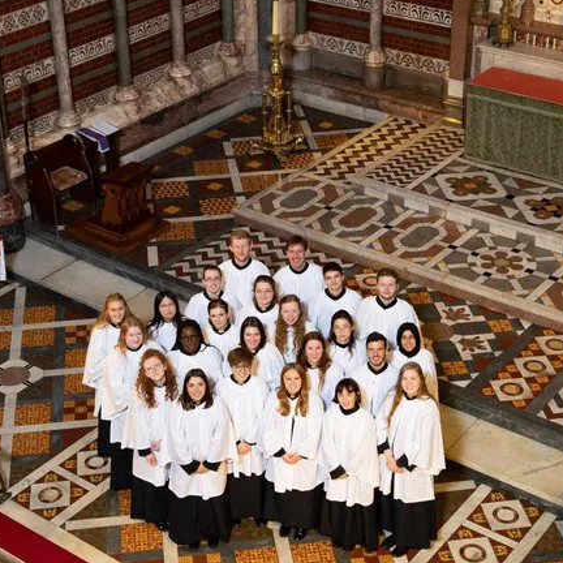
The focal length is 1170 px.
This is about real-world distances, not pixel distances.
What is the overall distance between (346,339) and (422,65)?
7.65 meters

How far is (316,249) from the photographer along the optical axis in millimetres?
12894

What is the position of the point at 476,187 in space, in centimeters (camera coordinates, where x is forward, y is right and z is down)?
(1361, 227, -110)

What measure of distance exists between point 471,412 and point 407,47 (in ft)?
22.1

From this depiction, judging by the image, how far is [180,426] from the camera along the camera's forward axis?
8.35 metres

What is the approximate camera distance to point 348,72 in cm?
1621

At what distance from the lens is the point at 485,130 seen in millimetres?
13915

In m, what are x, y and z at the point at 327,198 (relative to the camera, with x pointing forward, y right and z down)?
(13.68, 0.54, -0.97)

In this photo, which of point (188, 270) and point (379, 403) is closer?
point (379, 403)

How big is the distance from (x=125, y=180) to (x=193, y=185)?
177cm

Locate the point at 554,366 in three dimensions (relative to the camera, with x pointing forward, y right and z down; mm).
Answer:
(10857, 2521, 787)

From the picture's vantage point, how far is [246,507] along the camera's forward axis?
902cm

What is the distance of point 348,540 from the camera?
348 inches

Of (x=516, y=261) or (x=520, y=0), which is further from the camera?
(x=520, y=0)

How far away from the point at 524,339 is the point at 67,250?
5.11 meters

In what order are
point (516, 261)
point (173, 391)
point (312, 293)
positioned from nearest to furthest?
point (173, 391) → point (312, 293) → point (516, 261)

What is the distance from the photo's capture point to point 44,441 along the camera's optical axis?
10.2 meters

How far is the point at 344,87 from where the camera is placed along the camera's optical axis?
15.9 meters

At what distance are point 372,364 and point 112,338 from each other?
2.13 metres

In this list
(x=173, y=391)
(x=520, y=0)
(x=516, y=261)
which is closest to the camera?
(x=173, y=391)

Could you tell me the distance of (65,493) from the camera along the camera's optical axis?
377 inches

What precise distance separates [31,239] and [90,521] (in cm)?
483

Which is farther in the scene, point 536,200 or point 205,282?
point 536,200
